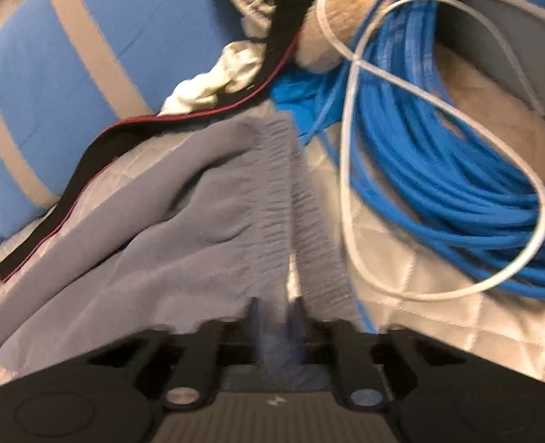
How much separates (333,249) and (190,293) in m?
0.083

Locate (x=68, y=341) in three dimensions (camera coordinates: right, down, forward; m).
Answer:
(-0.140, 0.081, 0.168)

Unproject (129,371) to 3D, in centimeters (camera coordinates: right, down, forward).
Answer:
(-3.4, 3.6, 6.3)

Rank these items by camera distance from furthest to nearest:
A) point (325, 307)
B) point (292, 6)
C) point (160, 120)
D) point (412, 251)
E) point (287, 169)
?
1. point (160, 120)
2. point (292, 6)
3. point (287, 169)
4. point (412, 251)
5. point (325, 307)

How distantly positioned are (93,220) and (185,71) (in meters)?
0.226

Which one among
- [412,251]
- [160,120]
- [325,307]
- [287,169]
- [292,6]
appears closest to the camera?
[325,307]

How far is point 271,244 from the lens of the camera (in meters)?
0.166

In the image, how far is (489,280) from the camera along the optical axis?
127 mm

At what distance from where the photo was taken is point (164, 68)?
1.139 ft

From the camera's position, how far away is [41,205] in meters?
0.418

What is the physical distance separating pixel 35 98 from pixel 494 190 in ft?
1.746

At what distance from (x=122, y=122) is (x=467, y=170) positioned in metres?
0.369

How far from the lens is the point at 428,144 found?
0.193 metres

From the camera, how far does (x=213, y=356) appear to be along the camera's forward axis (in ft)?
0.230

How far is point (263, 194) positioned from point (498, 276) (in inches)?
5.97

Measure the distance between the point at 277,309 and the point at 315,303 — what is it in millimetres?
18

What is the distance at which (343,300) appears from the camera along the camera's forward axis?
5.63 inches

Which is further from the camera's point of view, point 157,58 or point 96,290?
point 157,58

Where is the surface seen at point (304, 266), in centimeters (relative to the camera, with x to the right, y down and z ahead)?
(1.6, 2.2, 15.5)

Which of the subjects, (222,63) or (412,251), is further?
(222,63)

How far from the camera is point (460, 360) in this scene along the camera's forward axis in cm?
6.6

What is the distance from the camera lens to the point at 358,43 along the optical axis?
0.216 meters
